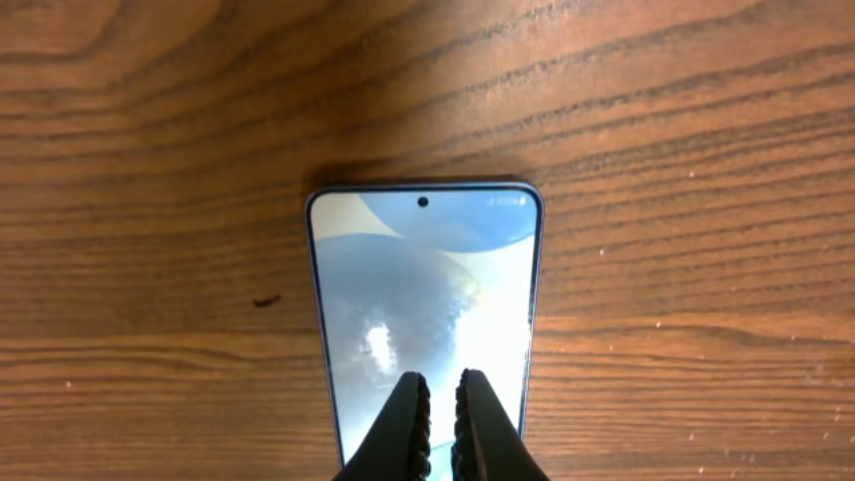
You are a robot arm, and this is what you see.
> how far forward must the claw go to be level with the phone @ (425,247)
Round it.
6 centimetres
